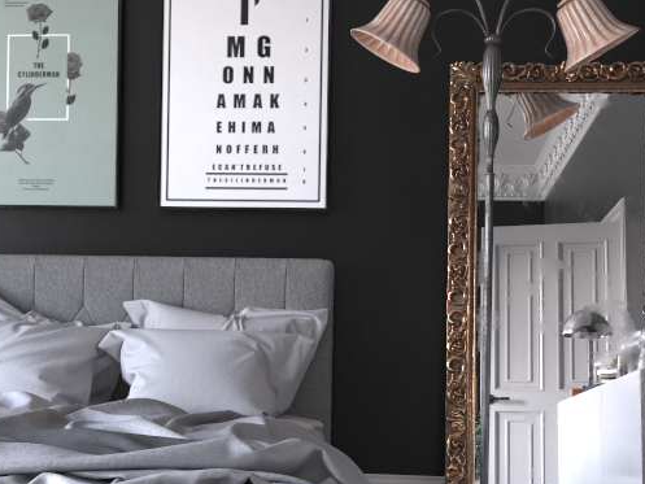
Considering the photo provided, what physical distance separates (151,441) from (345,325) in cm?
211

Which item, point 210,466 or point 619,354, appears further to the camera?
point 619,354

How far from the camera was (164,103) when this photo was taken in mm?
5283

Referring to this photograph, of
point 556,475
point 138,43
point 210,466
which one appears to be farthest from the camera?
point 138,43

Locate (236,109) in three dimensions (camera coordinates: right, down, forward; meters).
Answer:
(-0.39, -0.60, 5.27)

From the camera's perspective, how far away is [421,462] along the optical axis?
523 centimetres

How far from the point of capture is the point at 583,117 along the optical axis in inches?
205

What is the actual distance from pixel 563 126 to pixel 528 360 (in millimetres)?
1045

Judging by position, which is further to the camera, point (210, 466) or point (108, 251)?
point (108, 251)

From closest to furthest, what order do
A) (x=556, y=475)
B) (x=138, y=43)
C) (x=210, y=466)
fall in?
1. (x=210, y=466)
2. (x=556, y=475)
3. (x=138, y=43)

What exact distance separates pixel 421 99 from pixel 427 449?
1.59m

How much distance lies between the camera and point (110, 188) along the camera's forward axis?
5.28 m

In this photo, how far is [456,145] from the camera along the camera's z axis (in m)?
5.22

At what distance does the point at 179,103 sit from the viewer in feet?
17.3

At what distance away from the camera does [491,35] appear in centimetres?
460

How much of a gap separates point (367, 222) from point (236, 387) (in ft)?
3.78

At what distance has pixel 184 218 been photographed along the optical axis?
17.4 feet

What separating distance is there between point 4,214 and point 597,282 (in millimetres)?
2720

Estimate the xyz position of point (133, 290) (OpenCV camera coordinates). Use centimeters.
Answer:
(-85, 22, 514)

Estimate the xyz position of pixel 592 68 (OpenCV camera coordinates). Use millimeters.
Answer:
(1184, -764, 5223)

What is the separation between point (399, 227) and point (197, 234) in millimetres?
922

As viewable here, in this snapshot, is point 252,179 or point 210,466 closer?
point 210,466

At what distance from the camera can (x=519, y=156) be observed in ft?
17.1
